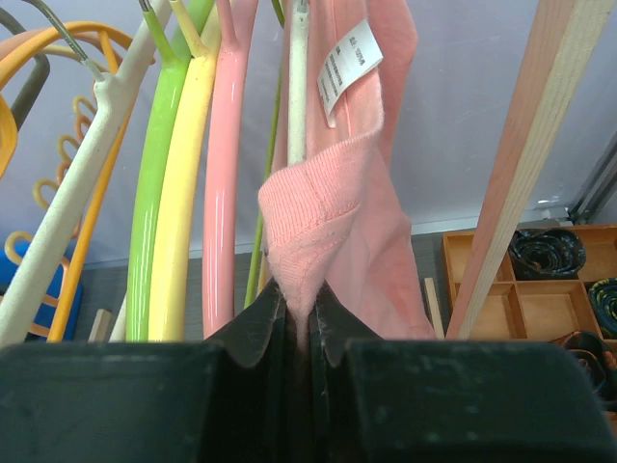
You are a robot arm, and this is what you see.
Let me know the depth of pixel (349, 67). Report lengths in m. Maybe 0.146 m.
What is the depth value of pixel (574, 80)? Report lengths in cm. Looks like 15.0 cm.
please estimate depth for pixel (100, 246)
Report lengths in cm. Its depth is about 75.2 cm.
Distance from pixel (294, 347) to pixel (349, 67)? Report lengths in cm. My estimate is 10.7 cm.
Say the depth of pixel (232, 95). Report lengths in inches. Roughly 5.4 in.
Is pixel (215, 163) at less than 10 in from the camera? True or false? true
